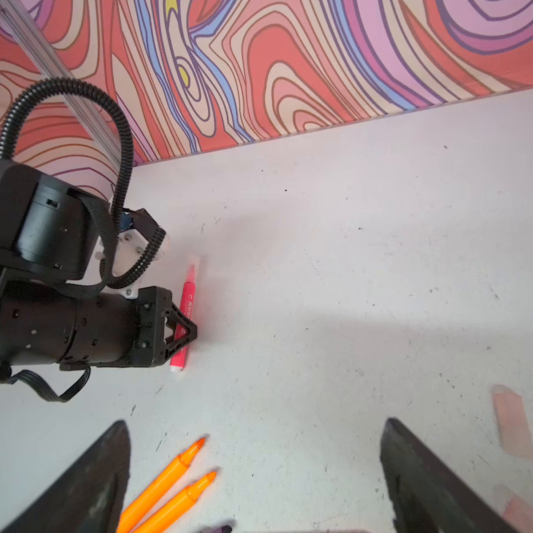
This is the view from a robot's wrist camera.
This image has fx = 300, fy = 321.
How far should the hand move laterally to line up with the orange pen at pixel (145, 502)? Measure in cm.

Left by 9.9cm

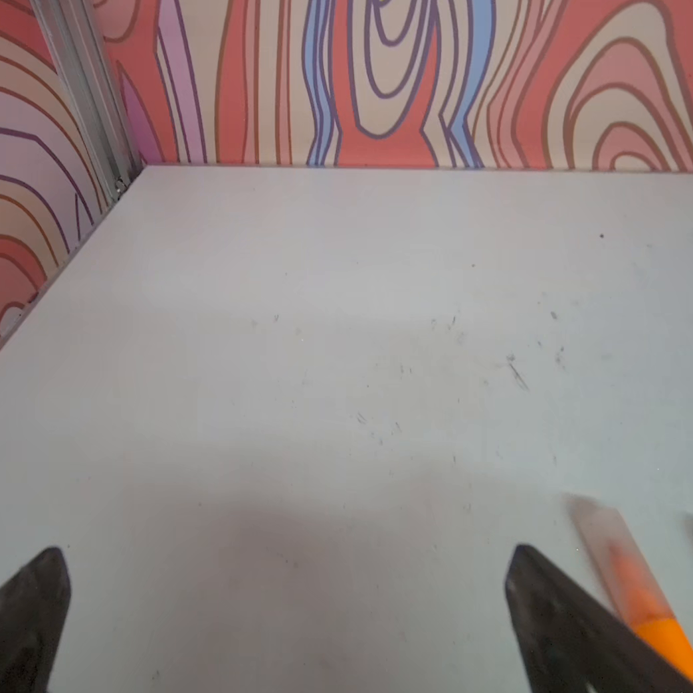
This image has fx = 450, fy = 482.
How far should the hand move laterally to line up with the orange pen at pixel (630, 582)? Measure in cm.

Right by 12.4cm

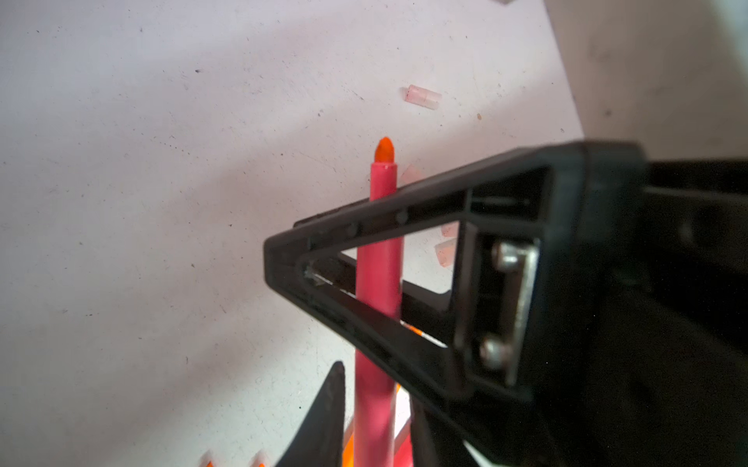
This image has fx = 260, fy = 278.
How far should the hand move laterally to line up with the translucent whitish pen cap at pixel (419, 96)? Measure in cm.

Right by 4.7cm

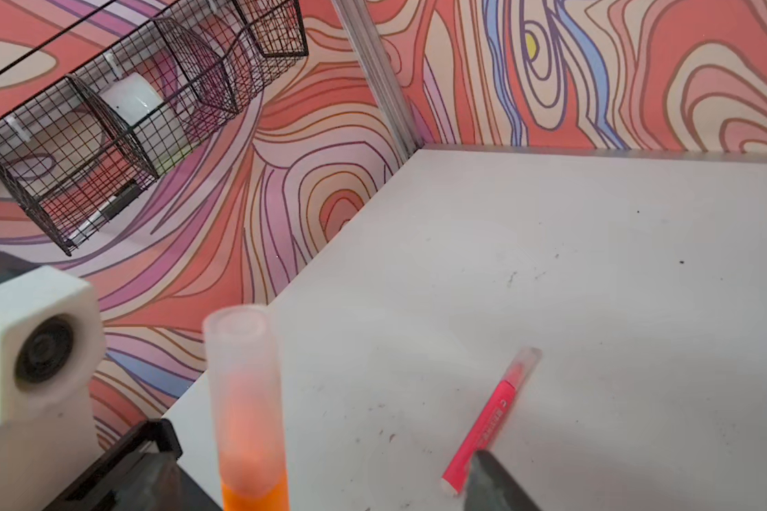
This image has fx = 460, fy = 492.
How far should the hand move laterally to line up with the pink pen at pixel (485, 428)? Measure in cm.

Right by 13.7cm

